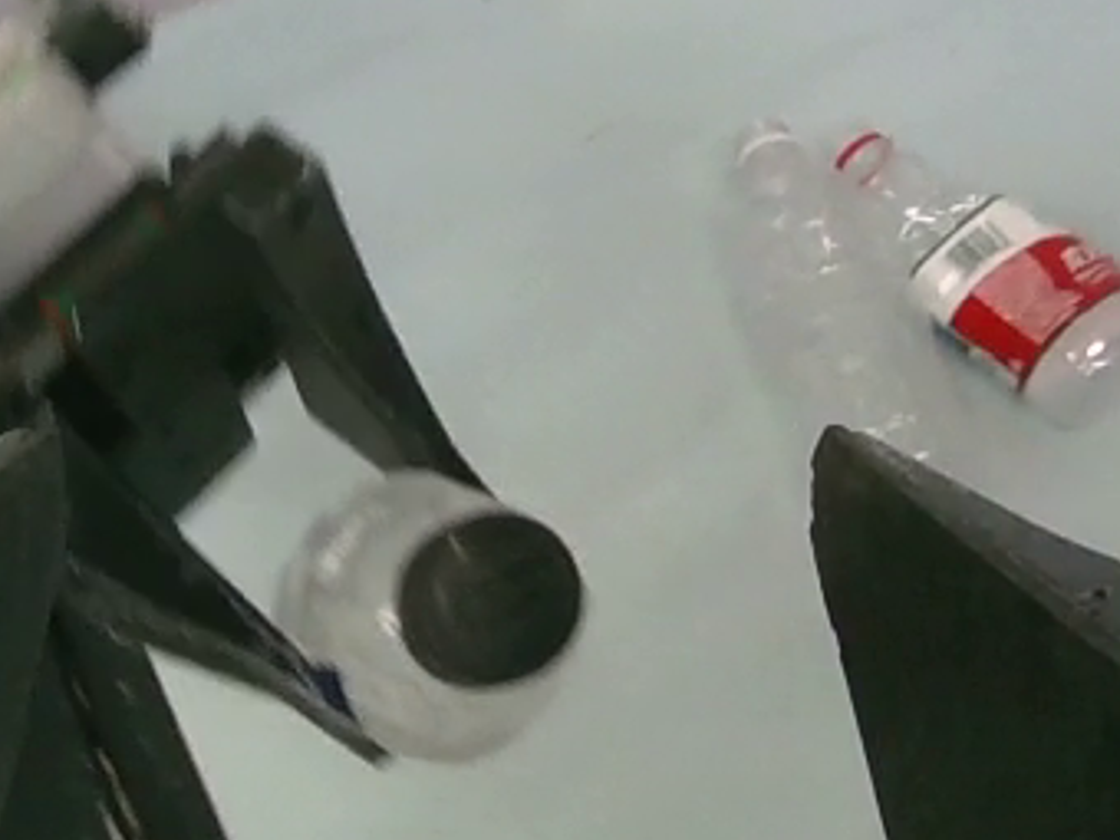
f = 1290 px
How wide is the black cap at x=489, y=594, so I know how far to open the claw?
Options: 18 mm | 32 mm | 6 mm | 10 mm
32 mm
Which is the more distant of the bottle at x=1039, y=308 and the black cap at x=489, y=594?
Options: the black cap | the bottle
the bottle
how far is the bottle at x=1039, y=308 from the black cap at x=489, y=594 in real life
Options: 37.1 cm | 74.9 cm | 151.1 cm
37.1 cm
